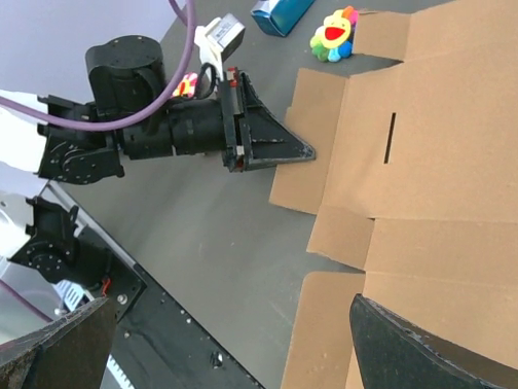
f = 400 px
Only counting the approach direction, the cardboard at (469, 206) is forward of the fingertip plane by 185mm.
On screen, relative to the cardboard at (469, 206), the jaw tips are lower.
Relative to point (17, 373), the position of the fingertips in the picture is higher.
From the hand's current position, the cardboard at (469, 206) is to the right.
